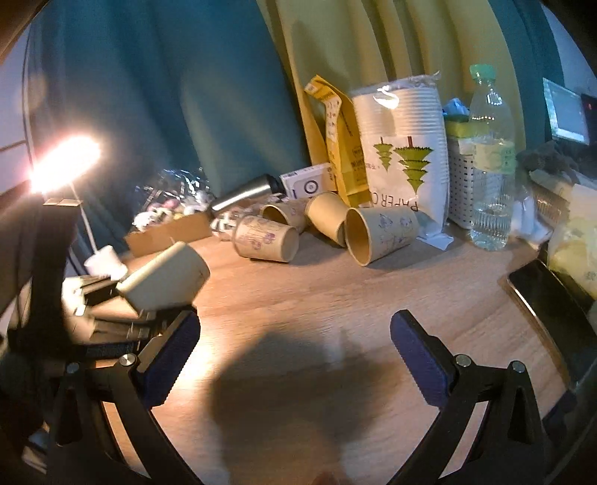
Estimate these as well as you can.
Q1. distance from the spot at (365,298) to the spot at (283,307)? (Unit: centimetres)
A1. ~9.7 cm

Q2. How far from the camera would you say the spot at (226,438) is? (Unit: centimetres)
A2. ~13.8 cm

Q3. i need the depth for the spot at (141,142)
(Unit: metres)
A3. ~0.462 m

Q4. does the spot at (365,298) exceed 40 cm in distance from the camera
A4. No

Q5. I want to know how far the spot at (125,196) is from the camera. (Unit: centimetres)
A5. ~51.5 cm

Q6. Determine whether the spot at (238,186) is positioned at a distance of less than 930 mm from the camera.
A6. Yes

